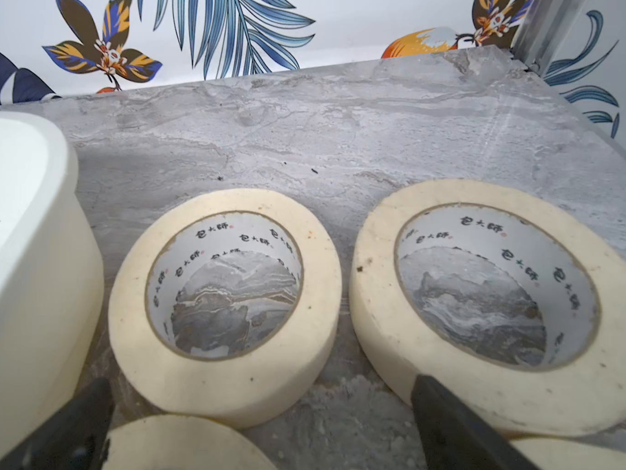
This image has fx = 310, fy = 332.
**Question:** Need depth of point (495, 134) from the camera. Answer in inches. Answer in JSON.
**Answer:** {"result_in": 11.4}

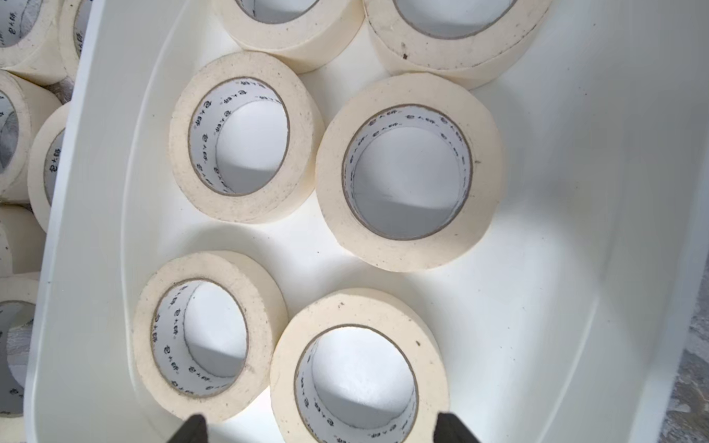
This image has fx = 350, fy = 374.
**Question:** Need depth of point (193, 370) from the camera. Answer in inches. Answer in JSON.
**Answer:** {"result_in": 10.6}

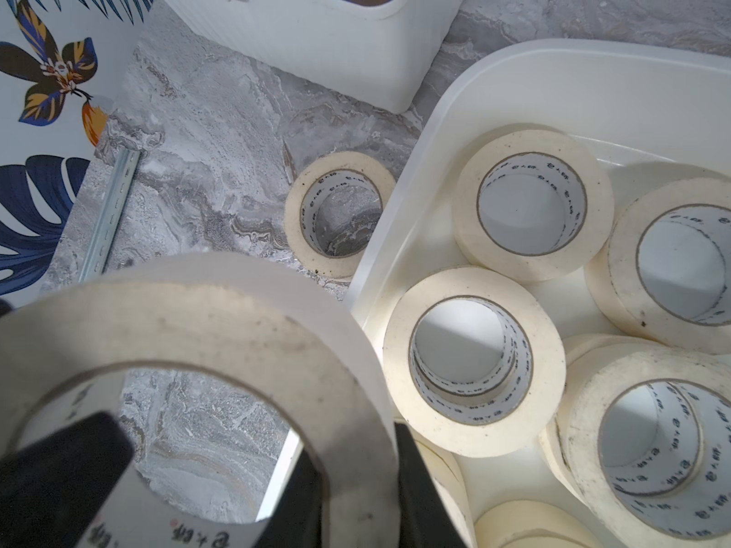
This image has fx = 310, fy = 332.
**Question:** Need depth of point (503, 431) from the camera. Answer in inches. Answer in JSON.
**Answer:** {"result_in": 8.2}

